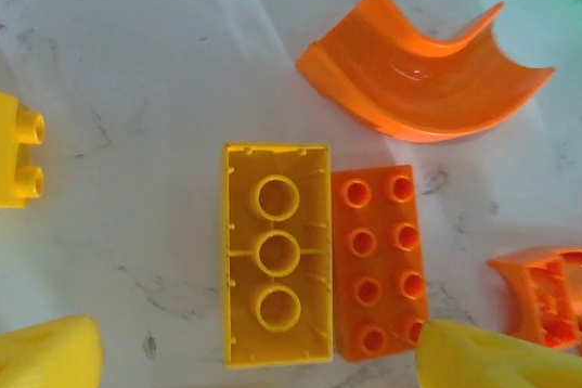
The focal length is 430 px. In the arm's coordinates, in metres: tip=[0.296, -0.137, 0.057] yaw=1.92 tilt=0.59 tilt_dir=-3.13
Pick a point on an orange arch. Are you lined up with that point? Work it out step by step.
Orange arch: pixel (419, 79)
Going straight down, the gripper lands at: (239, 313)
Gap right in the picture ~ 0.062 m
Gap up in the picture ~ 0.075 m
Picture right, in the arm's axes = (cos(yaw), sin(yaw)) = (cos(1.92), sin(1.92)) = (-0.342, 0.940)
Picture up, in the arm's axes = (-sin(yaw), cos(yaw)) = (-0.940, -0.342)
Move = gap right * picture right + gap up * picture up = 0.062 * (-0.342, 0.940) + 0.075 * (-0.940, -0.342) = (-0.092, 0.033) m
Goal = tip + move = (0.296, -0.137) + (-0.092, 0.033) = (0.204, -0.104) m
Length of the move = sqrt((-0.092)**2 + 0.033**2) = 0.098 m
Lined up (within 0.02 m)? 0.098 >= 0.02, so no
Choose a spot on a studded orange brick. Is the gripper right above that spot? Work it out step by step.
Studded orange brick: pixel (377, 261)
Going straight down, the gripper lands at: (239, 313)
Gap right in the picture ~ 0.047 m
Gap up in the picture ~ 0.014 m
Picture right, in the arm's axes = (cos(yaw), sin(yaw)) = (cos(1.92), sin(1.92)) = (-0.342, 0.940)
Picture up, in the arm's axes = (-sin(yaw), cos(yaw)) = (-0.940, -0.342)
Move = gap right * picture right + gap up * picture up = 0.047 * (-0.342, 0.940) + 0.014 * (-0.940, -0.342) = (-0.029, 0.039) m
Goal = tip + move = (0.296, -0.137) + (-0.029, 0.039) = (0.267, -0.098) m
Length of the move = sqrt((-0.029)**2 + 0.039**2) = 0.049 m
Lined up (within 0.02 m)? 0.049 >= 0.02, so no
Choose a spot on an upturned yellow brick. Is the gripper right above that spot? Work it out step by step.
Upturned yellow brick: pixel (276, 255)
Going straight down, the gripper lands at: (239, 313)
Gap right in the picture ~ 0.012 m
Gap up in the picture ~ 0.017 m
Picture right, in the arm's axes = (cos(yaw), sin(yaw)) = (cos(1.92), sin(1.92)) = (-0.342, 0.940)
Picture up, in the arm's axes = (-sin(yaw), cos(yaw)) = (-0.940, -0.342)
Move = gap right * picture right + gap up * picture up = 0.012 * (-0.342, 0.940) + 0.017 * (-0.940, -0.342) = (-0.020, 0.005) m
Goal = tip + move = (0.296, -0.137) + (-0.020, 0.005) = (0.276, -0.132) m
Length of the move = sqrt((-0.020)**2 + 0.005**2) = 0.021 m
Lined up (within 0.02 m)? 0.021 >= 0.02, so no
